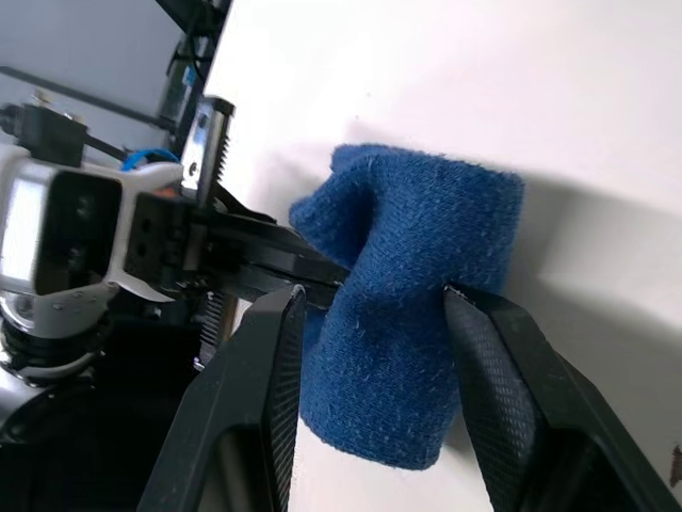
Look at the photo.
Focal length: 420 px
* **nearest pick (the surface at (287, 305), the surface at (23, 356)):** the surface at (287, 305)
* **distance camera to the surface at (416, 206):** 10 cm
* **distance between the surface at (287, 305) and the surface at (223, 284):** 10 cm
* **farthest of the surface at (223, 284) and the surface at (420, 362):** the surface at (223, 284)
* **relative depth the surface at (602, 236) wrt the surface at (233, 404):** 4 cm
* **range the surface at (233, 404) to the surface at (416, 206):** 6 cm
